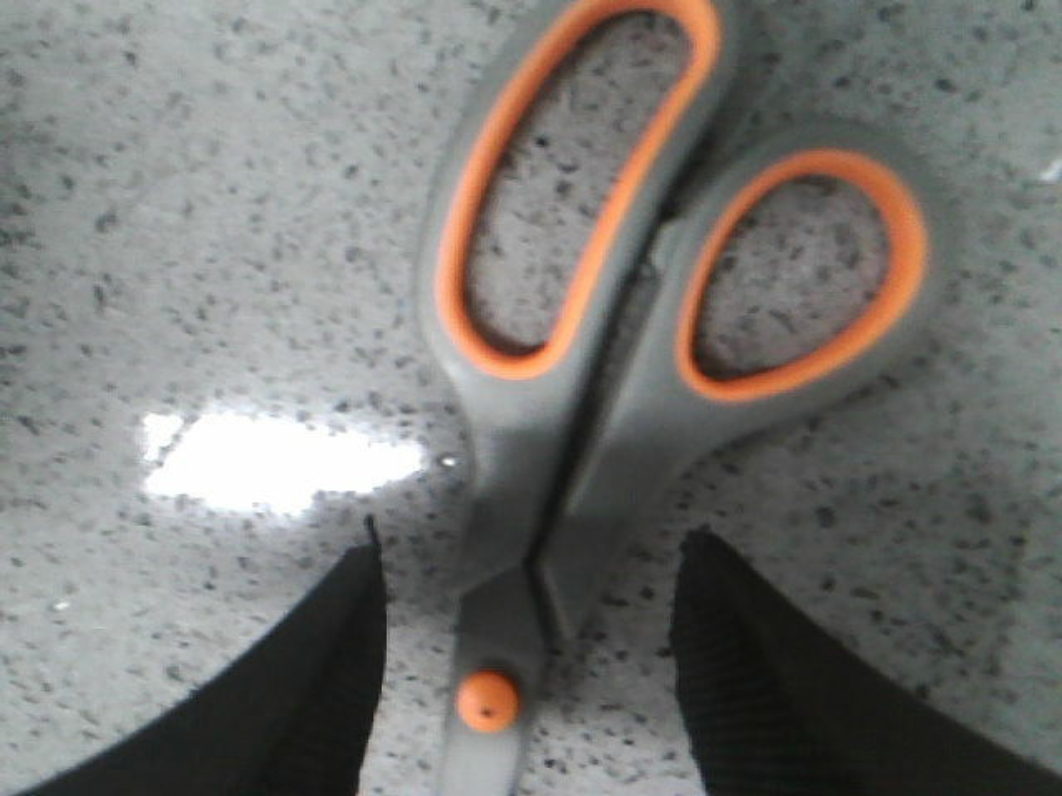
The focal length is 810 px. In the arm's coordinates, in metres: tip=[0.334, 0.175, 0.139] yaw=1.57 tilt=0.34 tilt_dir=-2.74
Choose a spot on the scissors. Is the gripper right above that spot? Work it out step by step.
Scissors: at (558, 506)
Where the gripper would land: (554, 569)
Gap right in the picture ≈ 0.001 m
Gap up in the picture ≈ 0.010 m
Picture right, in the arm's axes = (cos(yaw), sin(yaw)) = (cos(1.57), sin(1.57)) = (0.001, 1.000)
Picture up, in the arm's axes = (-sin(yaw), cos(yaw)) = (-1.000, 0.001)
Move = gap right × picture right + gap up × picture up = 0.001 × (0.001, 1.000) + 0.010 × (-1.000, 0.001) = (-0.010, 0.001) m
New position = tip + move = (0.334, 0.175) + (-0.010, 0.001) = (0.324, 0.176) m
Distance to move = √((-0.010)² + 0.001²) = 0.010 m
Lined up (within 0.02 m)? 0.010 < 0.02, so yes
